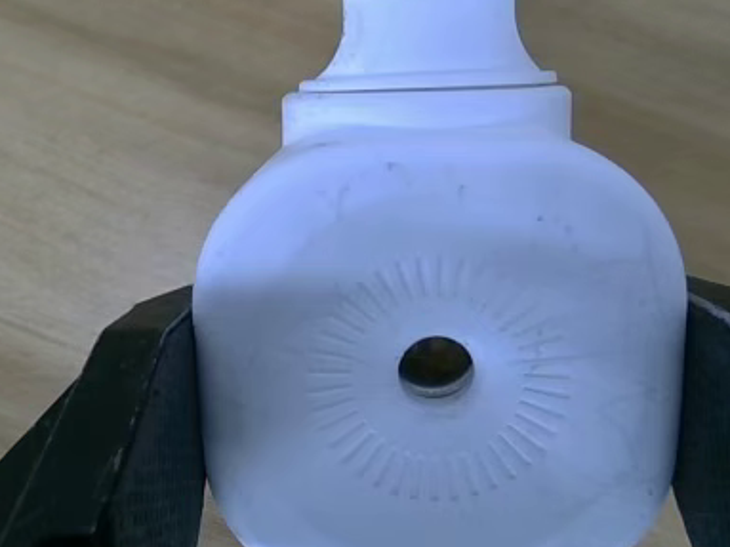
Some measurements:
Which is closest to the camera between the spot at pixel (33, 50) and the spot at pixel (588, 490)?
The spot at pixel (588, 490) is closer to the camera.
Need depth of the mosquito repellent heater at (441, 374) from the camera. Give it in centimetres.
Around 9.0 cm.
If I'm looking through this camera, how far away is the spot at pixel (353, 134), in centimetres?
I'd say 8.2 cm.
